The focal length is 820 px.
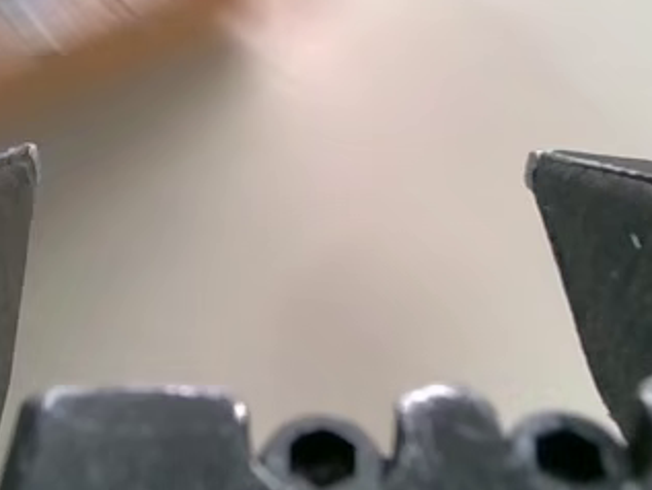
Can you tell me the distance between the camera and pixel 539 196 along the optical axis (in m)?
0.11

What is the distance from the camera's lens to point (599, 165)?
0.09m

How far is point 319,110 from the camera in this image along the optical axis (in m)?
0.17

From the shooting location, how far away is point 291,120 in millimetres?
172

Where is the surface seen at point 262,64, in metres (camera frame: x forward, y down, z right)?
(0.178, -0.040, -0.014)

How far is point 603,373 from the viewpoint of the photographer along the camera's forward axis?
92mm

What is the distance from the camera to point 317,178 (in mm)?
166

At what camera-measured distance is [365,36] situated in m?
0.18

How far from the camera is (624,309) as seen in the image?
0.09 meters

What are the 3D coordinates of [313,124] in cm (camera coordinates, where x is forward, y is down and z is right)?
(17.2, -2.6, -0.3)

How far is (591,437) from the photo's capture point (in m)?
0.06

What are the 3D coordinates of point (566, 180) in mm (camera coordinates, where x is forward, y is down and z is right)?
(99, -8, 28)
